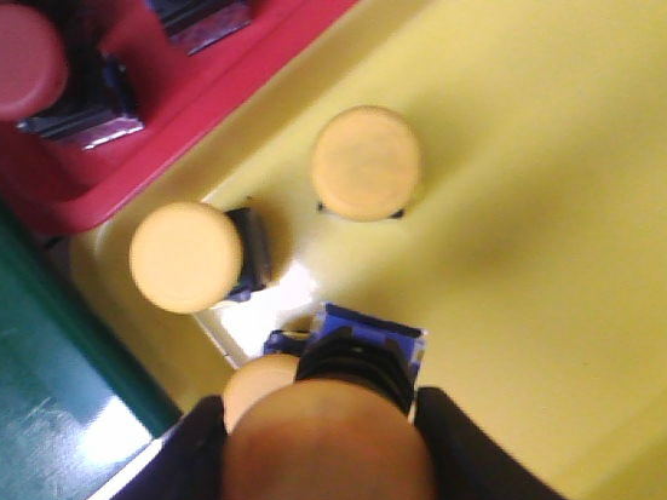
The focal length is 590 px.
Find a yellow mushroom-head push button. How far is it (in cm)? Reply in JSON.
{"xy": [366, 166], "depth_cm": 19.9}
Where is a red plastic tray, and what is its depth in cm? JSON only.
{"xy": [62, 188], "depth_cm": 27.1}
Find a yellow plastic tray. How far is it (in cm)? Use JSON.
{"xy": [546, 253], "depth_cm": 26.4}
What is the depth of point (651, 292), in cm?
26.0
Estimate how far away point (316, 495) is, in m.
0.09
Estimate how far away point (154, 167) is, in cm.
24.8
